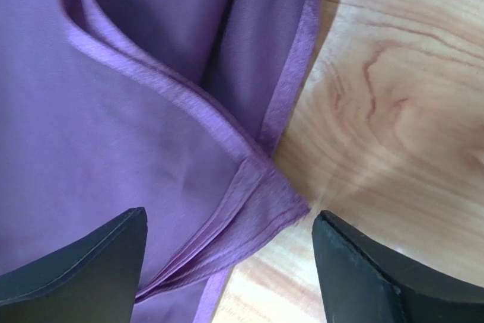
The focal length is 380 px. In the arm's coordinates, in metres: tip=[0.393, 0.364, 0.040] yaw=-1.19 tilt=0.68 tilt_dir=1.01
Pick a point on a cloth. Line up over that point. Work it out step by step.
Cloth: pixel (63, 141)
Going straight down, the gripper lands at: (241, 202)
Gap right in the image ≈ -0.109 m
Gap up in the image ≈ 0.013 m
Image right, in the arm's axes = (cos(yaw), sin(yaw)) = (cos(-1.19), sin(-1.19)) = (0.372, -0.928)
Image up, in the arm's axes = (-sin(yaw), cos(yaw)) = (0.928, 0.372)
Move = gap right × image right + gap up × image up = -0.109 × (0.372, -0.928) + 0.013 × (0.928, 0.372) = (-0.028, 0.106) m
Target = tip + move = (0.393, 0.364) + (-0.028, 0.106) = (0.365, 0.470) m
Distance to move = √((-0.028)² + 0.106²) = 0.110 m
Lined up to begin with (within 0.02 m)? 0.110 ≥ 0.02, so no
